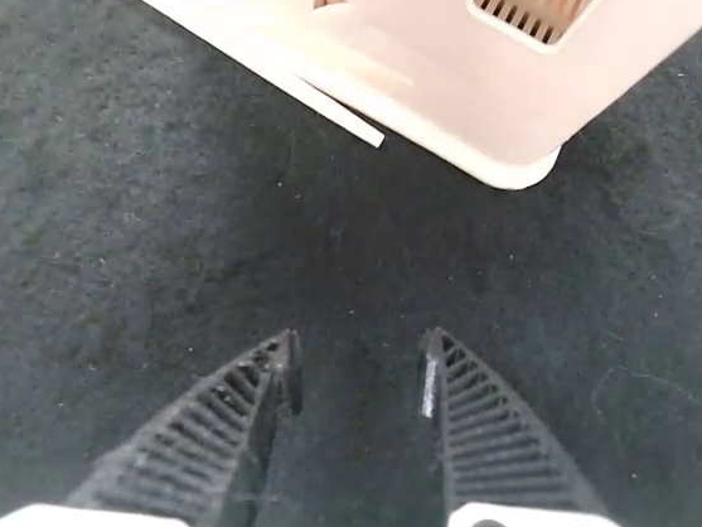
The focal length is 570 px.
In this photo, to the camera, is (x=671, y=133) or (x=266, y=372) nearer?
(x=266, y=372)

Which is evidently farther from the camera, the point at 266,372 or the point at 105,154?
the point at 105,154

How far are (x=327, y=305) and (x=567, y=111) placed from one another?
8.2cm

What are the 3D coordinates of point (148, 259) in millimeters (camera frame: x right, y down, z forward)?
(-57, -1, 159)

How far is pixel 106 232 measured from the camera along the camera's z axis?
15.9 centimetres

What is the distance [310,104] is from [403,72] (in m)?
0.033

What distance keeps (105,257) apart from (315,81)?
83 millimetres

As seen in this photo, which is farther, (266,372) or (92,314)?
(92,314)

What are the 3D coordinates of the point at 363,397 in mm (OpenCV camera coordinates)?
(3, 37, 158)

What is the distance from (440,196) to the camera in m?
0.180

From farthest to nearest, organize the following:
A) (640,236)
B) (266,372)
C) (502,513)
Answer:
1. (640,236)
2. (266,372)
3. (502,513)

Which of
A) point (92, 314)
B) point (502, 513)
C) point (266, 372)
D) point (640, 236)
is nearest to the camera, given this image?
point (502, 513)

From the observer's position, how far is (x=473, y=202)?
0.181m

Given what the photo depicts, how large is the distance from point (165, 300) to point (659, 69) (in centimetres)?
18.9

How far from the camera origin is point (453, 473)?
0.294ft

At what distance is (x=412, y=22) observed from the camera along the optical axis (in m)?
0.146

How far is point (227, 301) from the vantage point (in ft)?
0.523

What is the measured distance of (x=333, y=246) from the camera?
169mm

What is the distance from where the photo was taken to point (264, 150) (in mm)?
174

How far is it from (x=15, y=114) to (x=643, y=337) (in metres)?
0.198

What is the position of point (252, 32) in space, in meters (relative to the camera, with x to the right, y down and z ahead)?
(-0.031, -0.072, 0.177)

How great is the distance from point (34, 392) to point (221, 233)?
63 millimetres

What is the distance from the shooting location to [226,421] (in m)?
0.099
